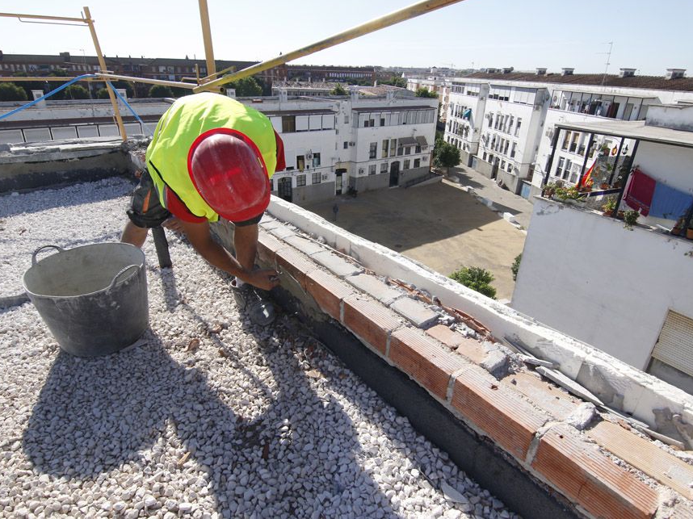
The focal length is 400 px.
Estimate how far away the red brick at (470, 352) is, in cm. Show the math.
Edges: (461, 343), (484, 357)
Physical size ≈ 15.0 cm
Size in pixels = sqrt((484 - 461)^2 + (357 - 343)^2) = 27 px
Distance from the camera = focal length * physical size / size in pixels = 400 * 15.0 / 27 = 222.2 cm
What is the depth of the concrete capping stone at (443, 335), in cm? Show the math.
Edges: (431, 327), (459, 345)
Physical size ≈ 19.5 cm
Size in pixels = sqrt((459 - 431)^2 + (345 - 327)^2) = 33 px
Distance from the camera = focal length * physical size / size in pixels = 400 * 19.5 / 33 = 236.4 cm
